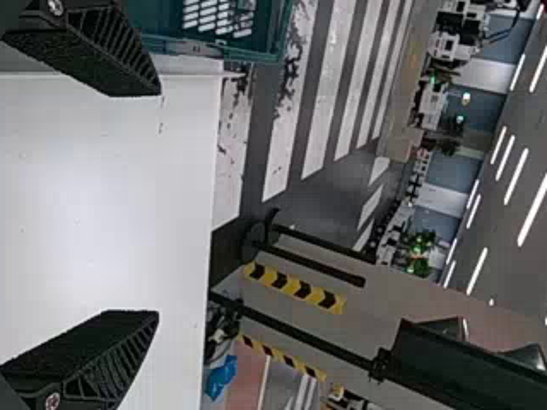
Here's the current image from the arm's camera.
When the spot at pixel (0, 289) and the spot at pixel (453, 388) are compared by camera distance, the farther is the spot at pixel (453, 388).
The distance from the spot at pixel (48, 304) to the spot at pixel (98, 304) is 7.9 cm.
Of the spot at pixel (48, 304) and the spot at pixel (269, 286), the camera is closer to the spot at pixel (48, 304).
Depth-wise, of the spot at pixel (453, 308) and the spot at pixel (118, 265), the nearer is the spot at pixel (118, 265).
